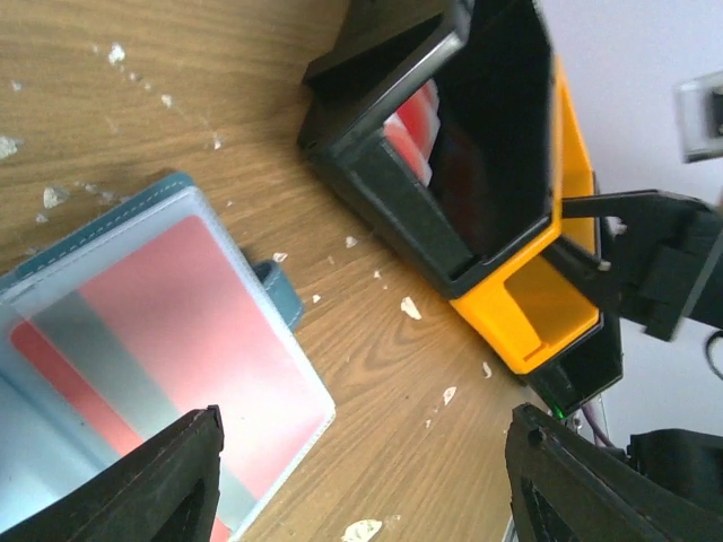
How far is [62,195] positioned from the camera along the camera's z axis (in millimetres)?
117

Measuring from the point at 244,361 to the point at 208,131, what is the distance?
0.08 meters

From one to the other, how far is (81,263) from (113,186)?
0.105 feet

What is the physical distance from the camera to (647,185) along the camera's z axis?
0.56 meters

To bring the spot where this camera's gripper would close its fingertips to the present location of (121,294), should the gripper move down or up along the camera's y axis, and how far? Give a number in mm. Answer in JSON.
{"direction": "up", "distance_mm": 29}

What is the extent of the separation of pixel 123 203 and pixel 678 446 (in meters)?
0.45

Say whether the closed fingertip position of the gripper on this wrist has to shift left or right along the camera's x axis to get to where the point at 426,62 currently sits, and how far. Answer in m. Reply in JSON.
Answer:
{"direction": "right", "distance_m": 0.022}

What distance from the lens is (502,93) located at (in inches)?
11.51

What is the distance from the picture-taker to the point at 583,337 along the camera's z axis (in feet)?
1.02

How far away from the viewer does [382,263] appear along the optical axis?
0.785ft

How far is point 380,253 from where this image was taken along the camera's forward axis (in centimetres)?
23.8

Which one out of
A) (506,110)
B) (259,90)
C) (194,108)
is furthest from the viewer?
(506,110)

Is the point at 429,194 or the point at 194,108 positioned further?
the point at 429,194

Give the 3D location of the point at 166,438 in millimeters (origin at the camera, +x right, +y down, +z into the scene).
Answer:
(-34, 29, 78)

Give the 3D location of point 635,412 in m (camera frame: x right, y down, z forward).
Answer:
(0.427, 0.212, 0.679)

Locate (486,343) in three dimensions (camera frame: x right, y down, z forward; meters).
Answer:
(0.099, 0.053, 0.346)

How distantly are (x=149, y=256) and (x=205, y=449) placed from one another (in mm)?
55

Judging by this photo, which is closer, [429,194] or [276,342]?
[276,342]

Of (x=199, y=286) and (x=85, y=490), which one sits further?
(x=199, y=286)

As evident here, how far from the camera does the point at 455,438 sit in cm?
28.8

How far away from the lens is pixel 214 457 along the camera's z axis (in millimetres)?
96

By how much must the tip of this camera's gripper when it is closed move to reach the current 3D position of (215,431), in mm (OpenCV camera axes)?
(-33, 1, 3)

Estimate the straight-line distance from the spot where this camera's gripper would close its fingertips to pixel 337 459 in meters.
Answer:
0.11

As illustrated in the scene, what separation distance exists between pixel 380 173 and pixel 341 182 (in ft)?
0.05

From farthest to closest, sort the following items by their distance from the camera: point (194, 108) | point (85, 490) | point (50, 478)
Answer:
point (194, 108) > point (50, 478) > point (85, 490)

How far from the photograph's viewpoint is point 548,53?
0.928 ft
